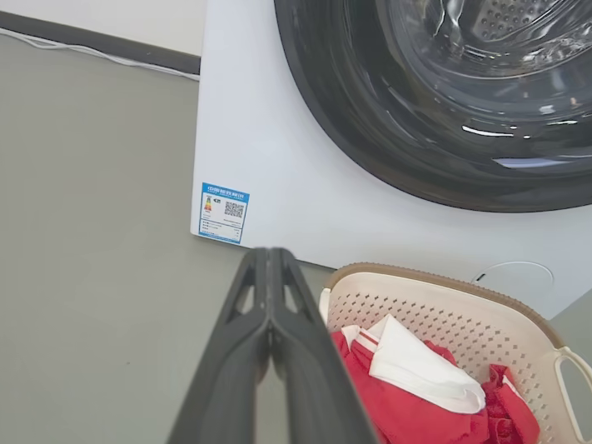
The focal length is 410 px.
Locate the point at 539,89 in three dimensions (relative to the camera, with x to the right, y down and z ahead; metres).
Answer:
(0.261, -0.143, 0.446)

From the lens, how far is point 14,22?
3.432 feet

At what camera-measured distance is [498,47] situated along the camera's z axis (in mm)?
432

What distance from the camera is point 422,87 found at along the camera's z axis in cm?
43.8

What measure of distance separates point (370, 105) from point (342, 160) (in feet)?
0.31

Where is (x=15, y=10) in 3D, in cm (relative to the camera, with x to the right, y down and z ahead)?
(-78.0, -58.9, 106.0)

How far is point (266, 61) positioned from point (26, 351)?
46.0 centimetres

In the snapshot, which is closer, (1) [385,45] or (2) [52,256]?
(1) [385,45]

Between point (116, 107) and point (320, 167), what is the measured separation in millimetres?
591

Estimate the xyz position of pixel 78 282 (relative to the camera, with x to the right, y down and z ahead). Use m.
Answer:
(-0.319, 0.089, 0.568)

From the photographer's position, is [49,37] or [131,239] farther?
[49,37]

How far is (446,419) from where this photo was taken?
18.04 inches

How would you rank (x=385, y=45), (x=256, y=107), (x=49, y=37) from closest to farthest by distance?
(x=385, y=45) < (x=256, y=107) < (x=49, y=37)

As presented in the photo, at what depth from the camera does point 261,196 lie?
580mm

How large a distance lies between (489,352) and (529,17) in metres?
0.42

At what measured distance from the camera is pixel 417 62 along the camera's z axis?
0.43 metres

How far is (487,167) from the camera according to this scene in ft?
1.54

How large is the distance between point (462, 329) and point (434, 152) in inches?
10.72

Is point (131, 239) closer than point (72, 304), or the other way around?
point (72, 304)

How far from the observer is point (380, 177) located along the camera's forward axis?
0.48 m

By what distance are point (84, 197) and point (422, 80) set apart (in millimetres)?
569

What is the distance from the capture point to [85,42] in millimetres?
1068

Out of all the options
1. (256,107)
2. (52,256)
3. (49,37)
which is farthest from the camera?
(49,37)
